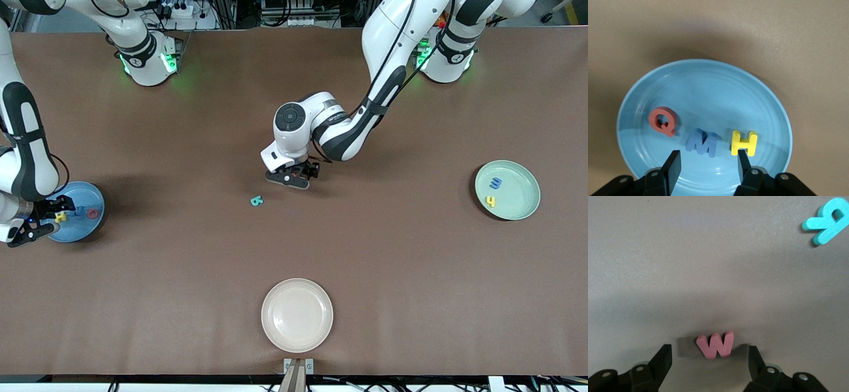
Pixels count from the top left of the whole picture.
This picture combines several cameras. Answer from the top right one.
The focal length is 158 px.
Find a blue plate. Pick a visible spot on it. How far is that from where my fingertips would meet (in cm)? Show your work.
Where the fingertips would meet: at (709, 156), depth ≈ 16.4 cm
Blue plate: at (710, 86), depth ≈ 17.3 cm
Ahead = object depth − fingertip depth = 17.3 − 16.4 = 0.9 cm
Right of the fingertips ≈ 0.1 cm
Down from the fingertips ≈ -7.4 cm
Distance = √(ahead² + right² + down²) = √(0.9² + 0.1² + (-7.4)²) = 7.5 cm
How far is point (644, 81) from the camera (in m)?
0.158
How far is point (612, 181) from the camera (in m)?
0.104
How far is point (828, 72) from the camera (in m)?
0.164
